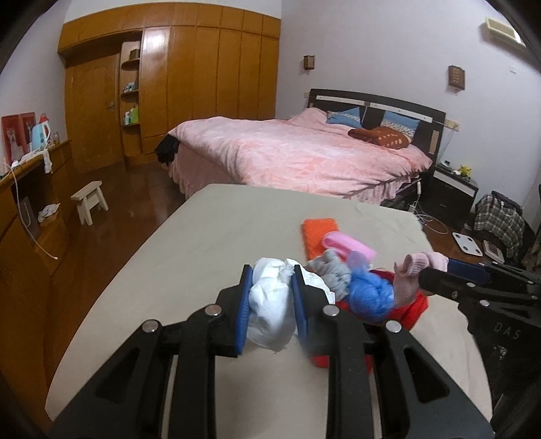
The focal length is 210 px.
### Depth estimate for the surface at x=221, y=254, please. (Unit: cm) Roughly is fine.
32 cm

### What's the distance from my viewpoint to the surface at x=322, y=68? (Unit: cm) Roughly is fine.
237 cm

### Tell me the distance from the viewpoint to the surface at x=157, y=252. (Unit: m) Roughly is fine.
0.31 m

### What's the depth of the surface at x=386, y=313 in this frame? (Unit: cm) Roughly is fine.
20 cm

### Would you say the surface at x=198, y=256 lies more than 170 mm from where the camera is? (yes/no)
Yes

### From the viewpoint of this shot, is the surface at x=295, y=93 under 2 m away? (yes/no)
No

